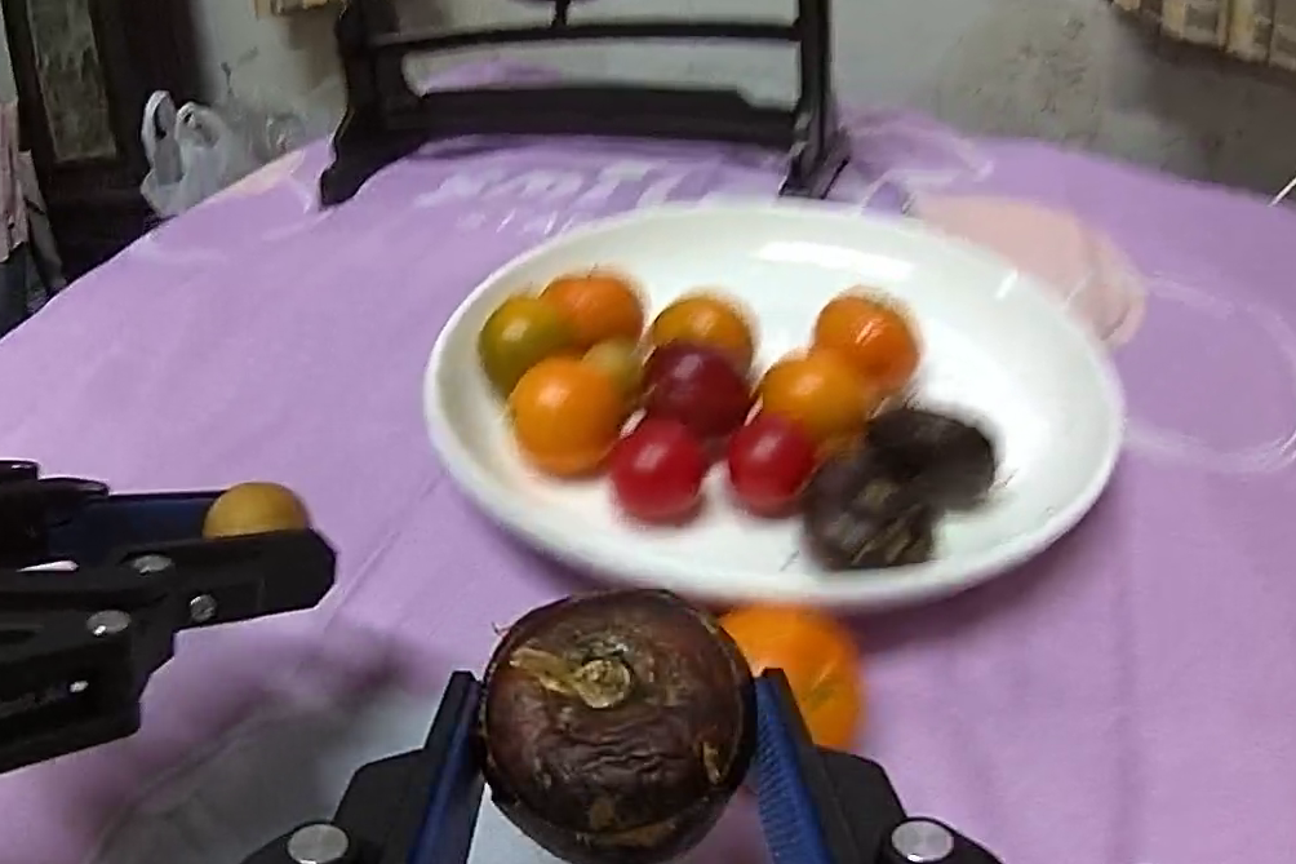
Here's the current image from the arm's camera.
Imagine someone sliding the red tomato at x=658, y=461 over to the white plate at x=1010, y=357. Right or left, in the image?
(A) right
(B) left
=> A
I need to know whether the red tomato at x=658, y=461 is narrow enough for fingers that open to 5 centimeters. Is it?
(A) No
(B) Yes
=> B
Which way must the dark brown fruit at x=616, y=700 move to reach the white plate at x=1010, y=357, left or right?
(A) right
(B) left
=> A
